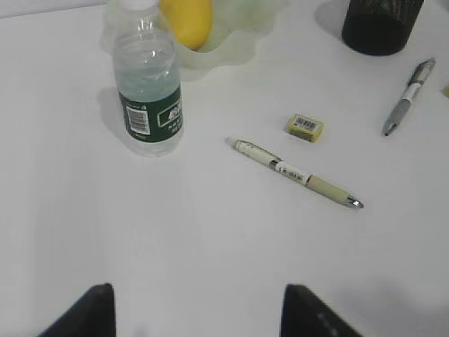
**Should a planner that only sees the right half of the picture be able to grasp the yellow eraser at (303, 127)?**
yes

**Which side of the bottle at (146, 63), left or right in the camera view, faces away from the yellow eraser?**
left

